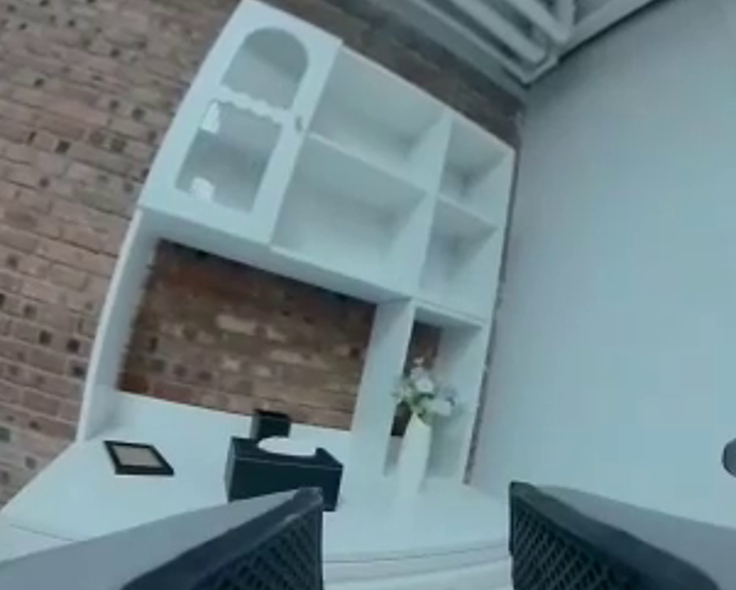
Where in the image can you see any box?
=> (287,471)
